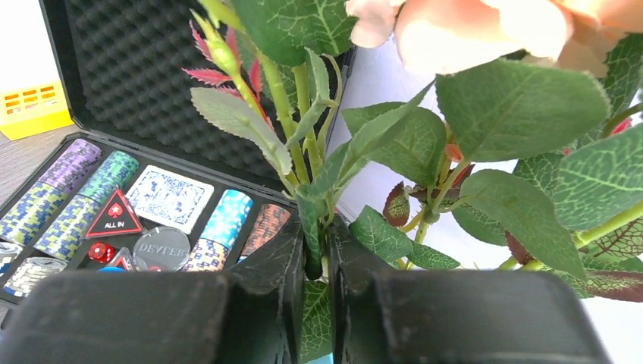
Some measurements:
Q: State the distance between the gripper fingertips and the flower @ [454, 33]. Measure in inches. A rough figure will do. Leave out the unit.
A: 4
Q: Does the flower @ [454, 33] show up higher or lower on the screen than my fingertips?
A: higher
